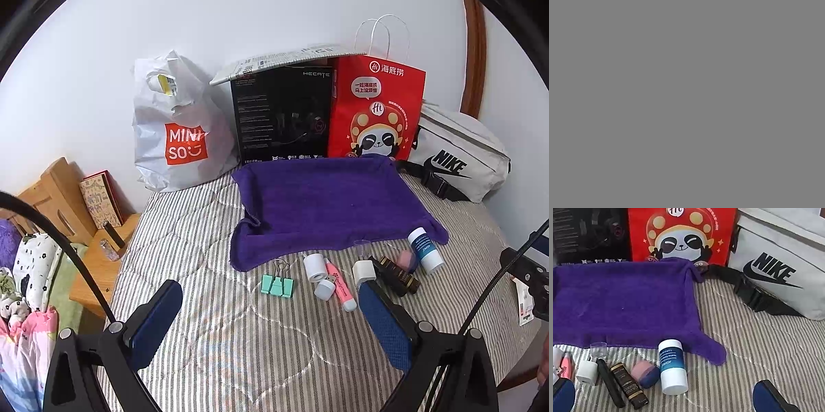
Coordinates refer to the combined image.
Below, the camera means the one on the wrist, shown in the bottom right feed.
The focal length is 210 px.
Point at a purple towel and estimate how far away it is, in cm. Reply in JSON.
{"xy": [616, 307], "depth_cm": 40.2}
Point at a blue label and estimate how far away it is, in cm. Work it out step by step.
Pixel: (672, 363)
Edges: (659, 360), (683, 357)
Size in pixels = √((683 − 659)² + (360 − 357)²) = 24 px
Physical size ≈ 3.4 cm
Distance from the camera = focal length × physical size / size in pixels = 210 × 3.4 / 24 = 29.8 cm
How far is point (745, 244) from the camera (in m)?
0.417
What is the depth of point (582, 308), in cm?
40.1
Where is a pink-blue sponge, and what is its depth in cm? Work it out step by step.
Pixel: (646, 374)
Edges: (635, 363), (655, 383)
Size in pixels = √((655 − 635)² + (383 − 363)²) = 28 px
Physical size ≈ 4.2 cm
Distance from the camera = focal length × physical size / size in pixels = 210 × 4.2 / 28 = 31.5 cm
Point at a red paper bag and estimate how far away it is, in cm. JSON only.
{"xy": [682, 211], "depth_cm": 39.4}
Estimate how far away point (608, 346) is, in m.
0.338
